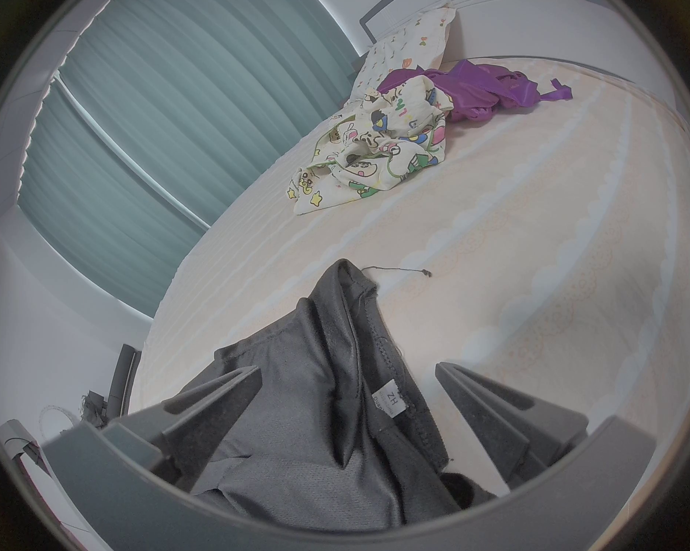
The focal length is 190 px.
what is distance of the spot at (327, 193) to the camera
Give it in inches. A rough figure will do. 10in.
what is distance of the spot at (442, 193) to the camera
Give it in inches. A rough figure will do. 6in.
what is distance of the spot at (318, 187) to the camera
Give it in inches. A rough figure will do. 10in.
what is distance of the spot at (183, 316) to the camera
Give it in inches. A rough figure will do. 17in.
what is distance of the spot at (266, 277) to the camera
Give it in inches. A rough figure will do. 10in.
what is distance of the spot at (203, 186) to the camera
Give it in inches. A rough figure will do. 46in.
